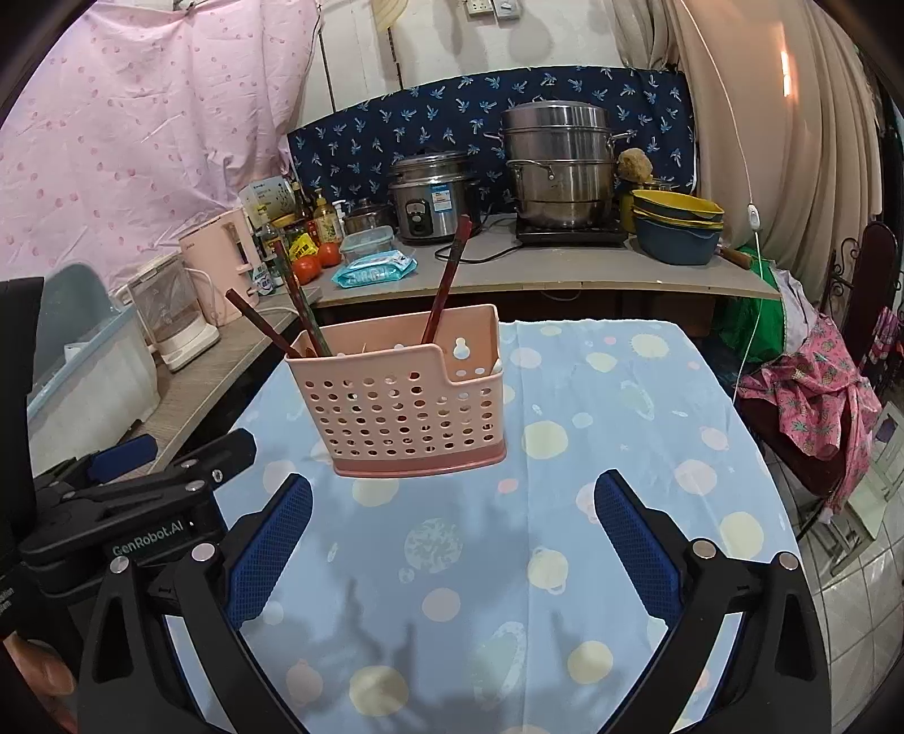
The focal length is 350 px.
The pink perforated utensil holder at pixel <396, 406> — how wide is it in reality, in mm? 177 millimeters
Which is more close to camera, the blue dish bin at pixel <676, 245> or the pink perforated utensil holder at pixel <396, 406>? The pink perforated utensil holder
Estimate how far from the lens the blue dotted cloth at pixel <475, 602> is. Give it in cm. 23.3 centimeters
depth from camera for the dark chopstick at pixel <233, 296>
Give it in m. 0.232 meters
